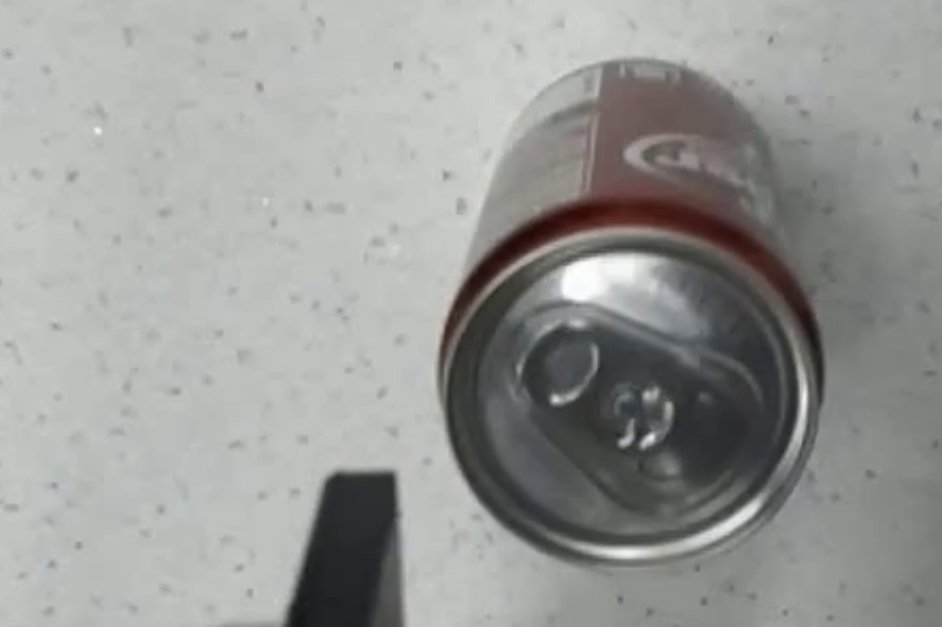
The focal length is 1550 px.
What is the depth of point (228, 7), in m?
0.31
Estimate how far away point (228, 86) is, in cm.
31.4
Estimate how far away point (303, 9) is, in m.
0.31
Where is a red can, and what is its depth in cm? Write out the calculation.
Location: (630, 360)
Edges: (449, 312), (811, 312)
Span in the image = 811 - 449 = 362 px
Real span ~ 5.1 cm
Depth = focal length * real span / span in the image = 1550 * 5.1 / 362 = 21.8 cm
